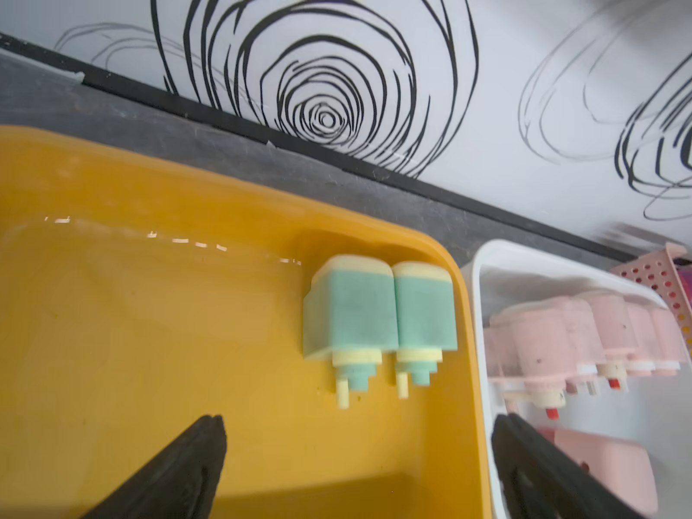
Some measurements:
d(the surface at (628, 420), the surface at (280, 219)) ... 51.5 cm
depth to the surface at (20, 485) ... 17.0 cm
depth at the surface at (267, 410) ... 22.6 cm
